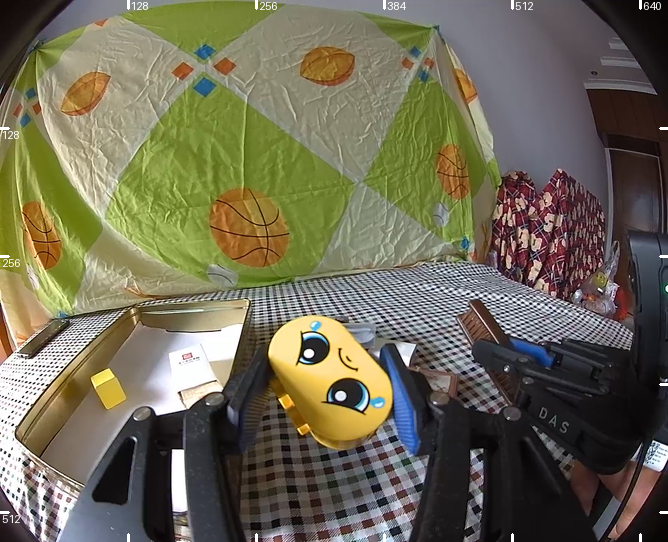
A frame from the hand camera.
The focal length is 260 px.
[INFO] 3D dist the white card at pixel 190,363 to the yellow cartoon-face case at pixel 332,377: 18.5 centimeters
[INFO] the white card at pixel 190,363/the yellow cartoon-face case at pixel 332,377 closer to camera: the yellow cartoon-face case
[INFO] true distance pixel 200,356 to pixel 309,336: 17.6 centimeters
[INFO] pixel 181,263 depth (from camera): 44.7 centimeters
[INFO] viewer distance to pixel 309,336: 11.0 centimeters
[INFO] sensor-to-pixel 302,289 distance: 50.6 centimeters
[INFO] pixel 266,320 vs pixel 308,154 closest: pixel 266,320
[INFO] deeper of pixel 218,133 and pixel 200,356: pixel 218,133
